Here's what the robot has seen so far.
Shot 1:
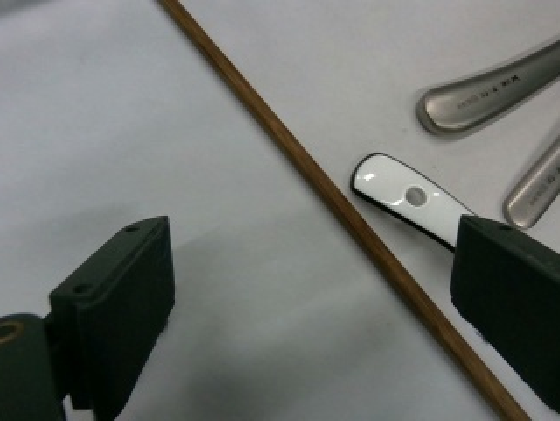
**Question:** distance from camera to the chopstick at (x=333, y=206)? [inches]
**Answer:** 4.9 inches.

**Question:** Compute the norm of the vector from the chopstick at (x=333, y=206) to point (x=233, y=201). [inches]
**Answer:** 1.3 inches.

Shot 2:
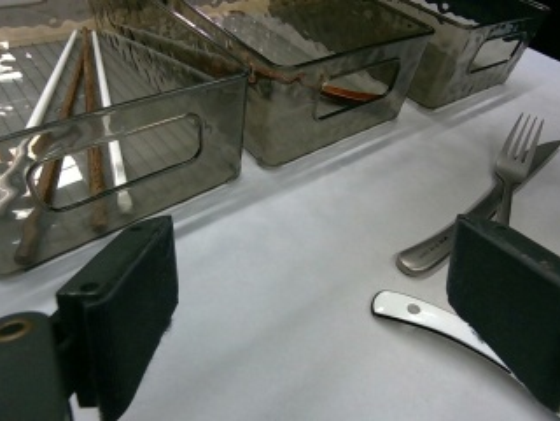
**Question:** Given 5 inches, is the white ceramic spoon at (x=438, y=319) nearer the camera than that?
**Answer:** No.

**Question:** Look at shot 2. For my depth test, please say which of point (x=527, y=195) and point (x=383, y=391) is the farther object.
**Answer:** Point (x=527, y=195).

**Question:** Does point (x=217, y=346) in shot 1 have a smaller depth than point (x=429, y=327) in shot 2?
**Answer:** Yes.

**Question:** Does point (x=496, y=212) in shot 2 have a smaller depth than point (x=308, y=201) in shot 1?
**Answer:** No.

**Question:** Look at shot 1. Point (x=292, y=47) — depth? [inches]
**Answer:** 5.2 inches.

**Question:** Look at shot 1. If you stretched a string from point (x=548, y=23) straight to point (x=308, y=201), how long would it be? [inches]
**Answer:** 5.0 inches.

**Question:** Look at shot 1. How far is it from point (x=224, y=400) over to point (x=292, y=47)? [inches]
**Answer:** 4.6 inches.

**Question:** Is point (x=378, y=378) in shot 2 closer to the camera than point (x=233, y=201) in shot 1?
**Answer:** No.

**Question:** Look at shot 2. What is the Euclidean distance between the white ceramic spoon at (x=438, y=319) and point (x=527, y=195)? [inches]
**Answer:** 6.3 inches.

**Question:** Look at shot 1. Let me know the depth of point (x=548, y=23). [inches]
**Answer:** 6.0 inches.

